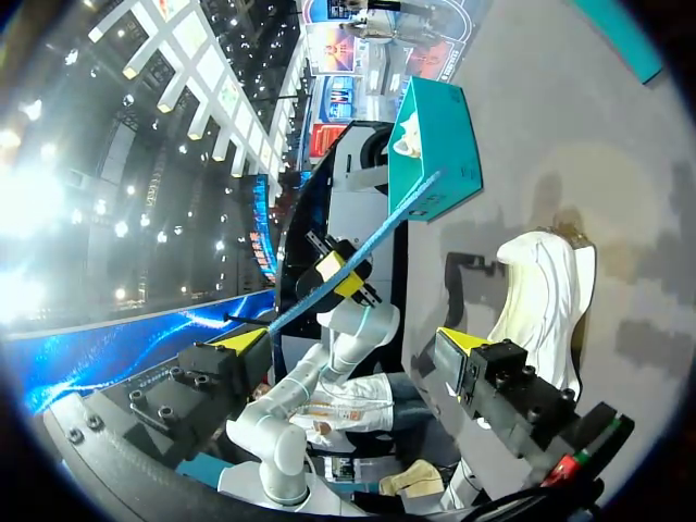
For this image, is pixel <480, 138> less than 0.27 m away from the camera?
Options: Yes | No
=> No
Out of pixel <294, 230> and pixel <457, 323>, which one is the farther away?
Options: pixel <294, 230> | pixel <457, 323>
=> pixel <294, 230>
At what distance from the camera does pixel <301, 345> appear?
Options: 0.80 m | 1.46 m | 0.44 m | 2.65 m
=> 2.65 m
